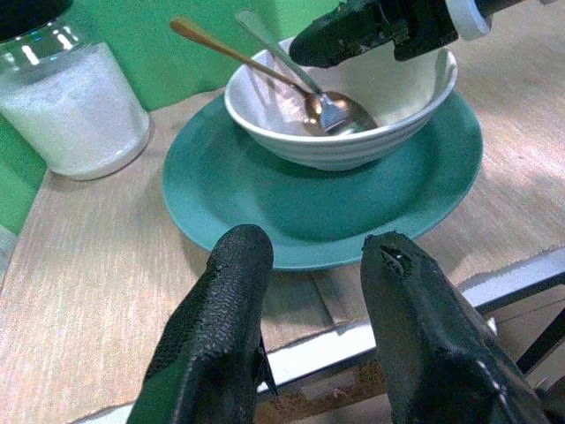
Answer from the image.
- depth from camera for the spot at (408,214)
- The camera is 213 millimetres from the spot at (408,214).
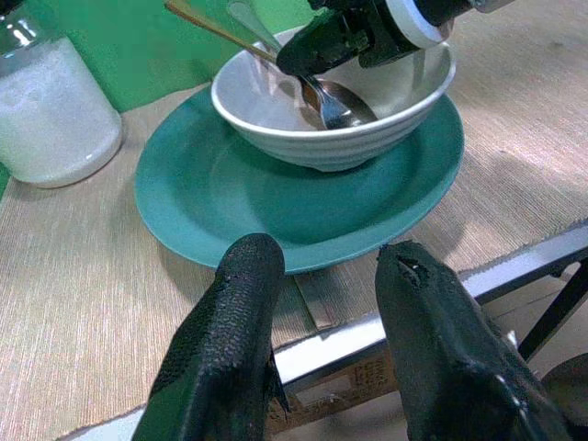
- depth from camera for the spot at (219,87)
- The camera is 249 millimetres from the spot at (219,87).
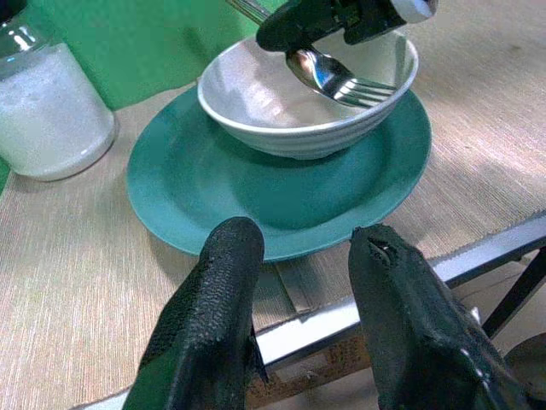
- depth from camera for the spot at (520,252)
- The camera is 214 millimetres from the spot at (520,252).
